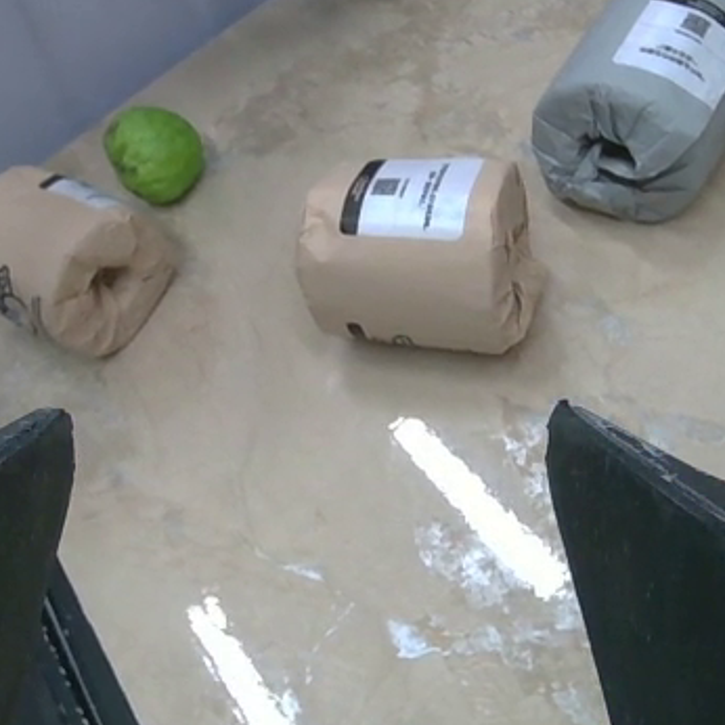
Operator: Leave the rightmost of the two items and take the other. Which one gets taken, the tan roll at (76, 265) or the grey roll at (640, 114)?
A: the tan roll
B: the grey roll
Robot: A: the tan roll
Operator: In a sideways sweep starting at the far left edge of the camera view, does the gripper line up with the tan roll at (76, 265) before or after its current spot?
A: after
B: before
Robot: B: before
